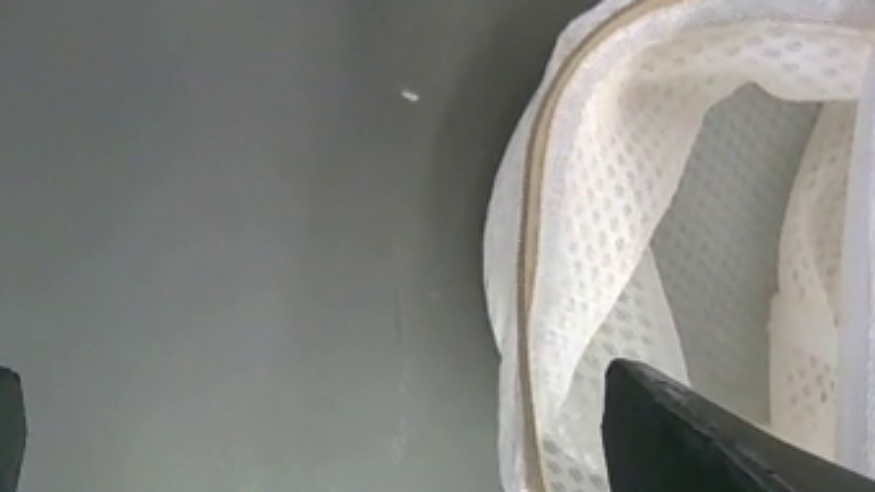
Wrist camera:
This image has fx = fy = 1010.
Can you see if the bag seen at (752,233) is left of the fingertips?
Answer: Nope.
If the hand keeps moving straight where it points, how far until the fingertips are level with the bag seen at (752,233)?
Answer: Approximately 10.5 cm.
